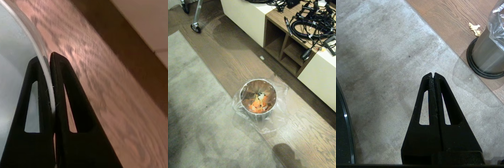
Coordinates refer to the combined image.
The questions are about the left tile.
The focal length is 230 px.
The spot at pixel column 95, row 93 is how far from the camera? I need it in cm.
69.7cm
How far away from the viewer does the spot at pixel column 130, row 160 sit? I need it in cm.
73.5cm
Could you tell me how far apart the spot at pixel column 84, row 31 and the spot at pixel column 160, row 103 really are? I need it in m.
0.307m
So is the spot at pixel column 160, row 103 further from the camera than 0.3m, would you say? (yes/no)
yes
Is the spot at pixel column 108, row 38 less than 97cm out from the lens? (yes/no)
yes
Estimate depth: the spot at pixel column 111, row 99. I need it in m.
0.707m
